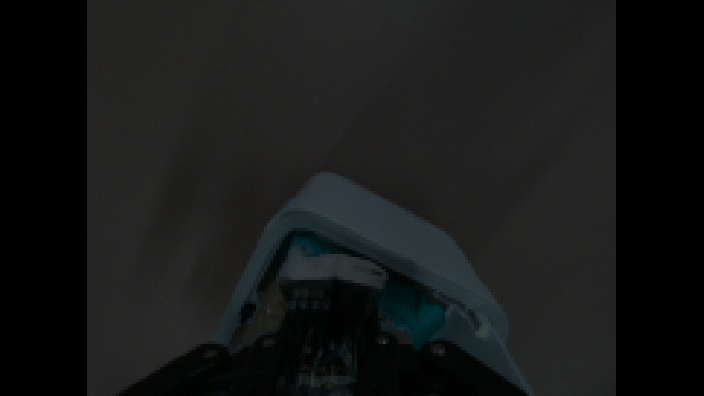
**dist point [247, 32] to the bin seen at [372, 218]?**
From point [247, 32] to the bin seen at [372, 218] it is 17.3 cm.

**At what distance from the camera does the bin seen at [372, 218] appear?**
Looking through the camera, the bin seen at [372, 218] is about 20.2 cm away.

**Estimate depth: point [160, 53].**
Along the camera's viewing axis, point [160, 53] is 24.9 cm out.

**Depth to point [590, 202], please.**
In camera coordinates, point [590, 202] has a depth of 27.4 cm.

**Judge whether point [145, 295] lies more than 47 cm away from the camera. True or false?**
False.

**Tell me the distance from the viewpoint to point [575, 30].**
The z-distance from the camera to point [575, 30] is 23.5 cm.

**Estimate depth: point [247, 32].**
From the lens, point [247, 32] is about 24.3 cm away.

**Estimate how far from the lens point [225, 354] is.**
Point [225, 354] lies at roughly 11.0 cm from the camera.

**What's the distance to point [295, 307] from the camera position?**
Measured from the camera, point [295, 307] is 12.0 cm away.

